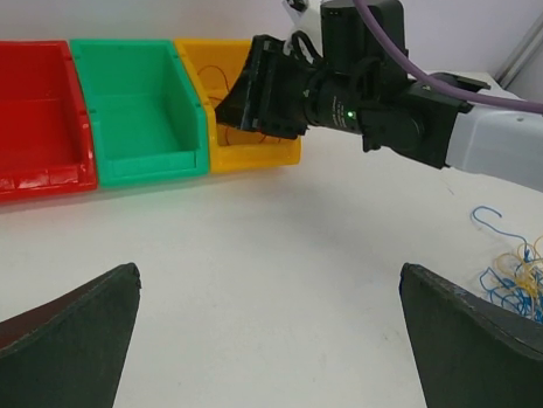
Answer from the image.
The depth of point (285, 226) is 538 mm.
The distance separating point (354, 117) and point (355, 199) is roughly 210 mm.
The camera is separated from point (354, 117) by 403 mm.
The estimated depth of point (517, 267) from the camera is 595 mm.
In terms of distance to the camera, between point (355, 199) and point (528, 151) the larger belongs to point (355, 199).
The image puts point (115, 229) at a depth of 477 mm.
